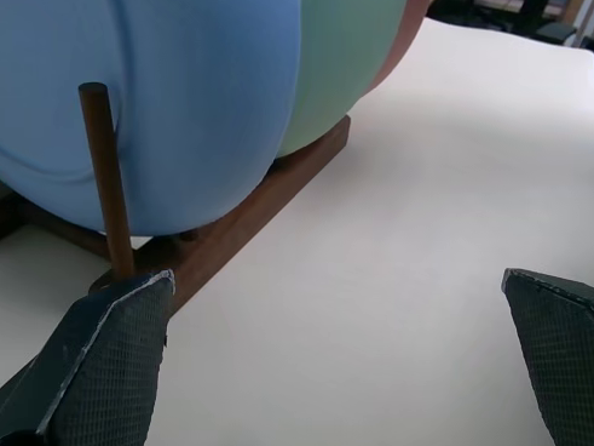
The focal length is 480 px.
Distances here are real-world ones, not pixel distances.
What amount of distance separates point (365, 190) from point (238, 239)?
0.10 meters

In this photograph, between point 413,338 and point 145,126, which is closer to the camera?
point 145,126

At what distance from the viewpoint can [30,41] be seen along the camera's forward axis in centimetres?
14.3

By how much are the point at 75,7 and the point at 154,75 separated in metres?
0.03

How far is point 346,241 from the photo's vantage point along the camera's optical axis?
25.3cm

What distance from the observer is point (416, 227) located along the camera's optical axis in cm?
26.9

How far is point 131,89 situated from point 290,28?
4.7cm

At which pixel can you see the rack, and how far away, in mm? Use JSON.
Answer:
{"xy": [236, 224], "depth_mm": 233}

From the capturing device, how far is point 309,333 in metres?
0.20

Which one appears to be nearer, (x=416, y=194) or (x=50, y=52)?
(x=50, y=52)

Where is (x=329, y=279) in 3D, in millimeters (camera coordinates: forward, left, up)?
(228, -16, -27)

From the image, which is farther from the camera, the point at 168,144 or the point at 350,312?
the point at 350,312

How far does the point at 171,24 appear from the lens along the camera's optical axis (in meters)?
0.12

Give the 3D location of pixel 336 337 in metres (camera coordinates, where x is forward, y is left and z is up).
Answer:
(0.199, -0.017, -0.048)

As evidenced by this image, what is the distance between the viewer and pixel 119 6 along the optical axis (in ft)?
0.40

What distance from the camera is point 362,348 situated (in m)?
0.20

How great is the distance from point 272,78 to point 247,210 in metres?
0.11

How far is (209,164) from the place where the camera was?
0.15 m
